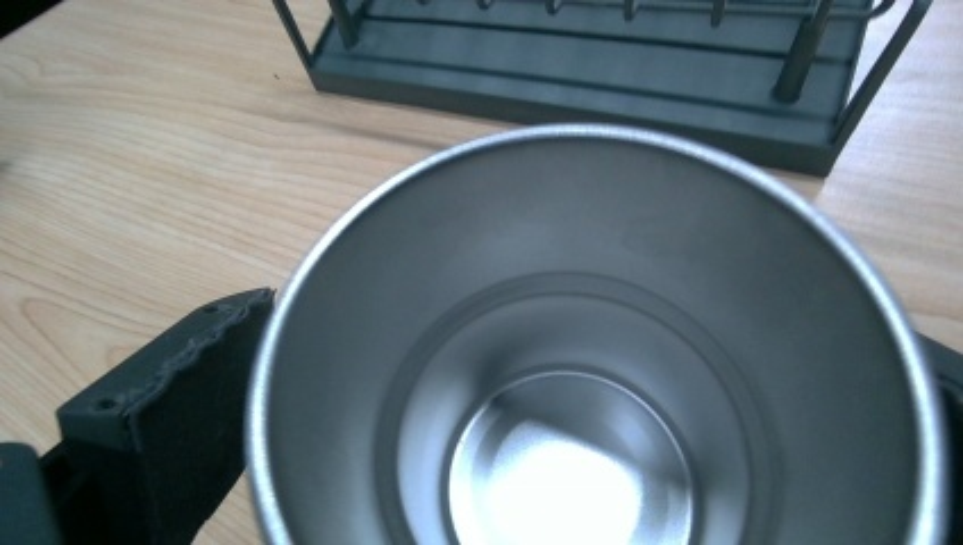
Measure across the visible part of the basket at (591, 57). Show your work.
Real span ~ 22.9 cm
Opposite edges: (316, 88), (877, 88)
Span in pixels = 877 - 316 = 561 px
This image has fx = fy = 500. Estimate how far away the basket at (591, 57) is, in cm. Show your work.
Depth = focal length * real span / span in pixels = 500 * 22.9 / 561 = 20.4 cm
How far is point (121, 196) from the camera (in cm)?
23.3
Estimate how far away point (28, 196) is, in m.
0.246
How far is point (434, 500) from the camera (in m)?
0.088
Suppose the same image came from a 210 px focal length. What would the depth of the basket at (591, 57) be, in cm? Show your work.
Depth = focal length * real span / span in pixels = 210 * 22.9 / 561 = 8.6 cm
